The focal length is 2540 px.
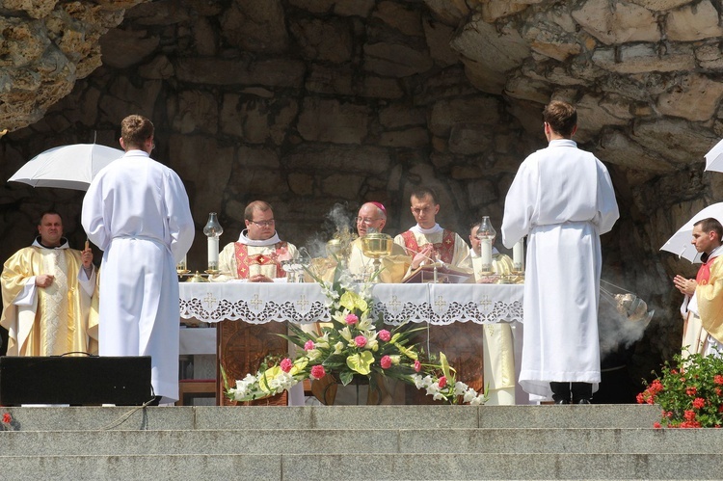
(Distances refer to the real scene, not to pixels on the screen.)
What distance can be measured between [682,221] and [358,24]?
5445 millimetres

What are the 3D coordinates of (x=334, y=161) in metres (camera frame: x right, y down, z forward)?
(-0.28, -0.84, 26.84)

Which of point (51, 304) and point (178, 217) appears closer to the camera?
point (178, 217)

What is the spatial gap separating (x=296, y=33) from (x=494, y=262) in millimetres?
7572

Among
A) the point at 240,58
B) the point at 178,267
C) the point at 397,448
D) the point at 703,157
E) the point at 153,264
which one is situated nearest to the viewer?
the point at 397,448

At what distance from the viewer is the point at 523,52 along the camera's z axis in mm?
22906

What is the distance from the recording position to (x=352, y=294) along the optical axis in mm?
15828

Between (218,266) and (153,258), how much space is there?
2.72 meters

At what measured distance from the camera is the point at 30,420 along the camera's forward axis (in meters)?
12.5

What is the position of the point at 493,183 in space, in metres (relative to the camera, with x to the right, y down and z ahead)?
(1.37, -0.59, 26.50)

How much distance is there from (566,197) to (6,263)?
21.8 feet

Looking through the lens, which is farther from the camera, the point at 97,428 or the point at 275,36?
the point at 275,36

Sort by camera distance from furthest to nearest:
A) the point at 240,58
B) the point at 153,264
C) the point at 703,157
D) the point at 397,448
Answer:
the point at 240,58 > the point at 703,157 > the point at 153,264 > the point at 397,448

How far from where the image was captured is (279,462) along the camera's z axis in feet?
33.9

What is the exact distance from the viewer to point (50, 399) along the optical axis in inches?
501

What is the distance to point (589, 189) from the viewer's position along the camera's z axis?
49.0 ft

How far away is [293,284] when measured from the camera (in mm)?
16281

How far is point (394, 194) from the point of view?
87.7 ft

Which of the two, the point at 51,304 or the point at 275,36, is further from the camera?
the point at 275,36

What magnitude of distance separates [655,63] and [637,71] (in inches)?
13.2

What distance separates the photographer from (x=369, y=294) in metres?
16.1

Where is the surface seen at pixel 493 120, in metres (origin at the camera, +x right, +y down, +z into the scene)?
(1.37, -1.24, 26.37)

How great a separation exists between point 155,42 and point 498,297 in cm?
1037
